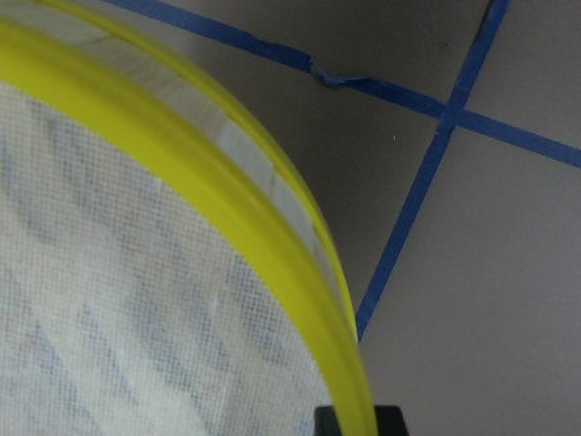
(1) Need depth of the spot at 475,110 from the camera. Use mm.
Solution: I'd say 338 millimetres.
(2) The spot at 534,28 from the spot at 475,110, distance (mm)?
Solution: ~53 millimetres
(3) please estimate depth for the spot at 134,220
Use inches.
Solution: The depth is 5.9 inches.
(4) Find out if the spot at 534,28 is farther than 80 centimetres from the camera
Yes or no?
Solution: No.
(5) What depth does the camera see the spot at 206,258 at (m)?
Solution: I'd estimate 0.151 metres.
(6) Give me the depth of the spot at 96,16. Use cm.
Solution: It's about 16.0 centimetres away.
